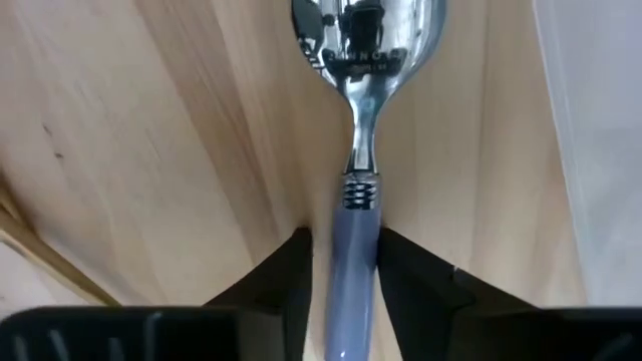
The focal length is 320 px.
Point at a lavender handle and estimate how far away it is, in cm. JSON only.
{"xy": [355, 234], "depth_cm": 8.8}
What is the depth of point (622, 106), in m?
0.080
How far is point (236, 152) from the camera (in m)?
0.086
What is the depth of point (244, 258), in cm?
10.3
